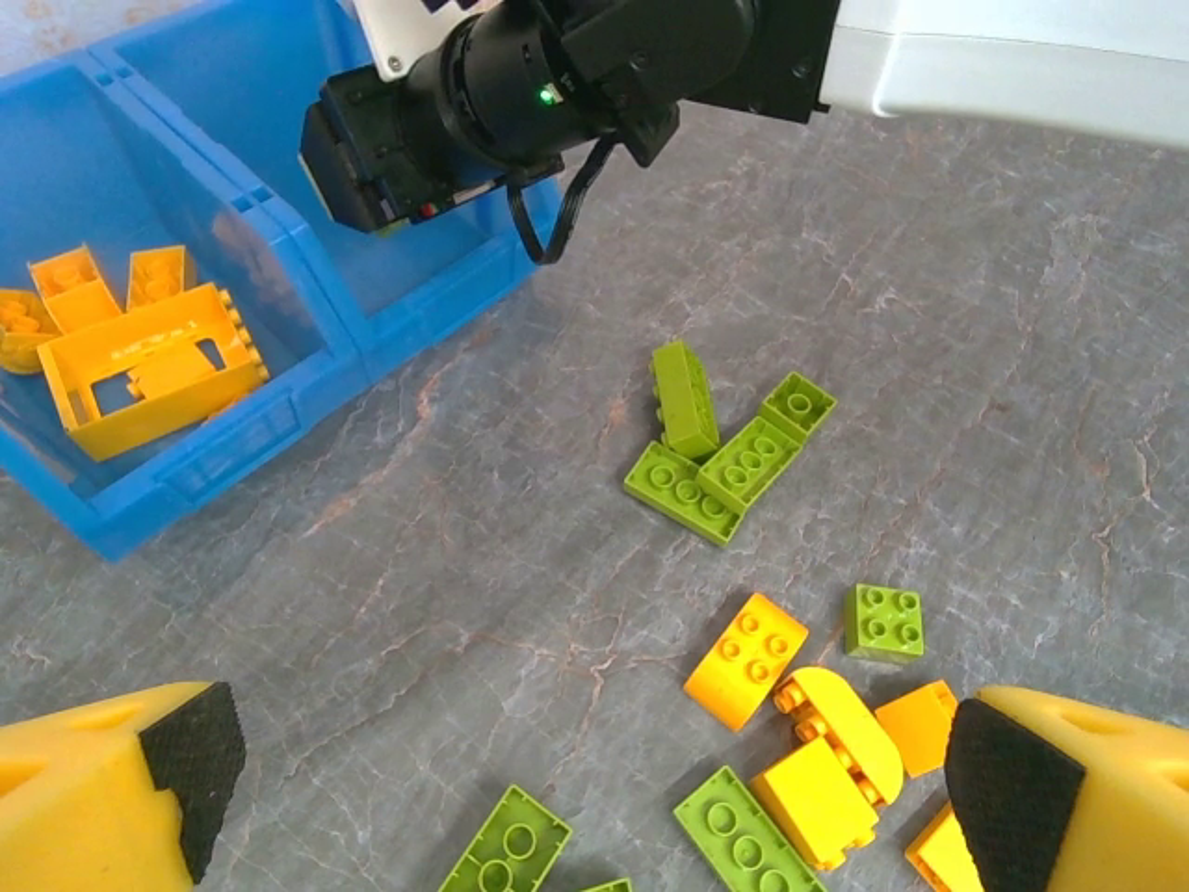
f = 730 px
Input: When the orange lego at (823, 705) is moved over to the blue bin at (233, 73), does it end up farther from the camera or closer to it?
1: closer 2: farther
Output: 2
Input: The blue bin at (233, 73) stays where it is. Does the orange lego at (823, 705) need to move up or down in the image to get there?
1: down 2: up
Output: 2
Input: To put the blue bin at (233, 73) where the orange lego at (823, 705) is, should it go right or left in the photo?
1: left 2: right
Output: 2
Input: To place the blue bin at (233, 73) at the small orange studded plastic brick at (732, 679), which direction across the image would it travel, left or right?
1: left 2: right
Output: 2
